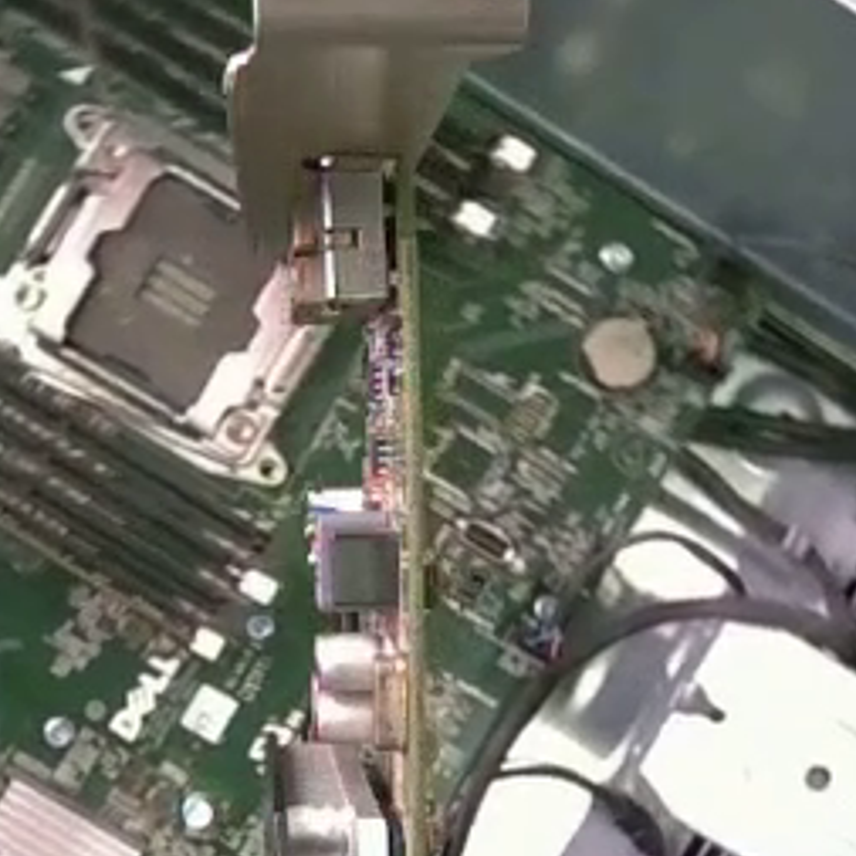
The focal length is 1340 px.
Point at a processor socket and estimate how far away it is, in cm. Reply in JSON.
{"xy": [140, 302], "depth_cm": 36.8}
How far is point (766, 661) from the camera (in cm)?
29.5
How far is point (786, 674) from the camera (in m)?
0.295
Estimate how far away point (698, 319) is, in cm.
37.5
